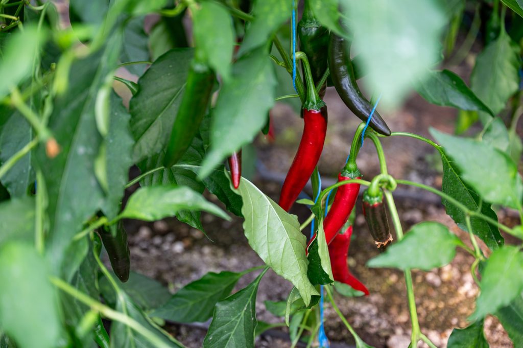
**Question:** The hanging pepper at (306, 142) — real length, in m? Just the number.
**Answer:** 0.149

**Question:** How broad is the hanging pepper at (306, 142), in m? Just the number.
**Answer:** 0.021

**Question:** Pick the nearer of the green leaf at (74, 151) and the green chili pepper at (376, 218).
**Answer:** green leaf

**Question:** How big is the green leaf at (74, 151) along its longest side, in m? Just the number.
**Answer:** 0.171

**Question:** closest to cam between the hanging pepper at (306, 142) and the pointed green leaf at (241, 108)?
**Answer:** pointed green leaf

